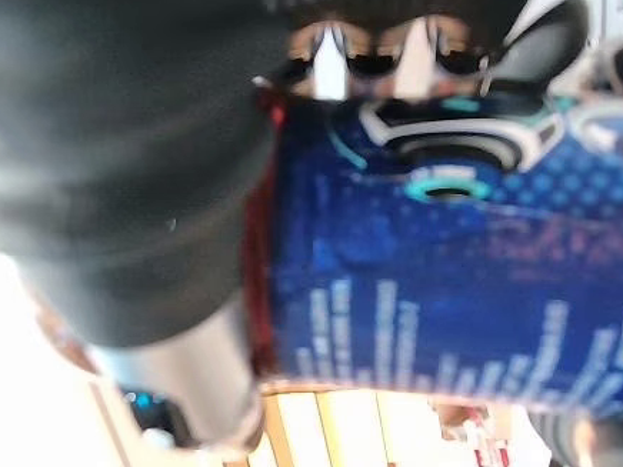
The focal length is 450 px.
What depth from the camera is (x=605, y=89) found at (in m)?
0.10

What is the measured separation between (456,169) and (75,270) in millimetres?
59

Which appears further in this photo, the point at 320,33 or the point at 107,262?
the point at 320,33

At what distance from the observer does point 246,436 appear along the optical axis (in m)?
0.09

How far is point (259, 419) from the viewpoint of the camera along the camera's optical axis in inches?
3.58

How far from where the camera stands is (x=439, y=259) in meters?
0.07

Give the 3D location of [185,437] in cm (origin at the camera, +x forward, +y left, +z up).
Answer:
(8.2, 2.4, -3.9)

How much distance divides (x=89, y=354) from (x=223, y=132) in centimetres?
5.2

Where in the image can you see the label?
(510,284)

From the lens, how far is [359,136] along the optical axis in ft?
0.26

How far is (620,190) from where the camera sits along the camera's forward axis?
0.07m

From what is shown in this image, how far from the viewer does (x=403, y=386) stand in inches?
3.29

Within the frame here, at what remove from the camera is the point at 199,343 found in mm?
71

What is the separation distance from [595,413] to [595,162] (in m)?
0.04

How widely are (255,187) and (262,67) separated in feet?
0.06

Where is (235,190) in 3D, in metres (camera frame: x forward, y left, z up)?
(0.064, 0.011, 0.006)
